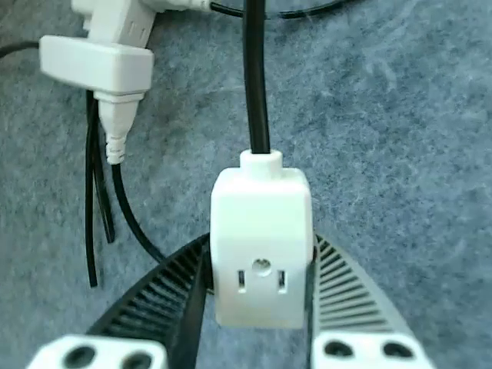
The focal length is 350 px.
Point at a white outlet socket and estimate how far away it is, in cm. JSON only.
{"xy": [261, 207], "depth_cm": 10.8}
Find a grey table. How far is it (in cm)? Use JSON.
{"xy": [400, 115], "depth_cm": 15.6}
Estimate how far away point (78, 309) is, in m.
0.22
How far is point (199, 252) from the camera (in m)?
0.12
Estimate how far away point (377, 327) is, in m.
0.08
